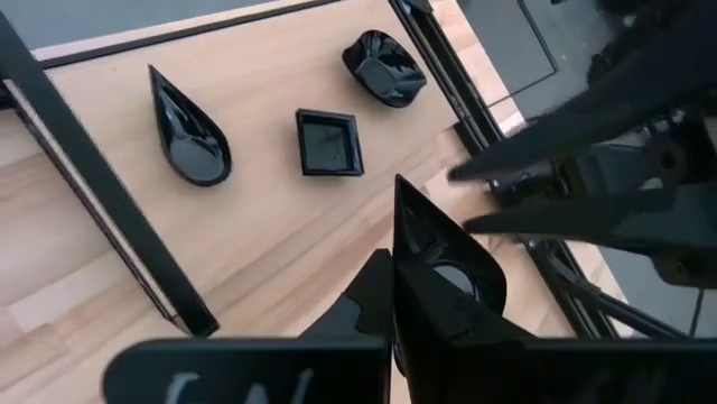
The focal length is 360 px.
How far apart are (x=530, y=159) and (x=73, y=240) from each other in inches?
12.71

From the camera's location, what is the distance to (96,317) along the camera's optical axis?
10.73 inches

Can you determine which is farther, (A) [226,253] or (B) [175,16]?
(B) [175,16]

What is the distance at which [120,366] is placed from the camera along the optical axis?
0.035 m

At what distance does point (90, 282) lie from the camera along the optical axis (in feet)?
0.904

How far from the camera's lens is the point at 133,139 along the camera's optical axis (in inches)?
10.77

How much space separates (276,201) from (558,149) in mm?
255

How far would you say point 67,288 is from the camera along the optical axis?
0.878 ft

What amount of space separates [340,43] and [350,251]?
0.233 meters

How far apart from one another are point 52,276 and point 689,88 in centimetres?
36.8

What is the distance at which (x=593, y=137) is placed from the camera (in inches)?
4.09

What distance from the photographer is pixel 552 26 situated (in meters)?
2.582

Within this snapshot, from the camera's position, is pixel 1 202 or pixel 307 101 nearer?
pixel 1 202

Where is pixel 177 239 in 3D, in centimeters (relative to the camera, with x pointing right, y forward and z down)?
(-13.9, 27.4, 2.6)

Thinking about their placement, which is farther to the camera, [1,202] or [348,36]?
[348,36]

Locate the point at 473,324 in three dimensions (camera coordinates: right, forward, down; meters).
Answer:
(0.019, 0.063, 0.021)

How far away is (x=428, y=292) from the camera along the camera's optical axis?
76 mm
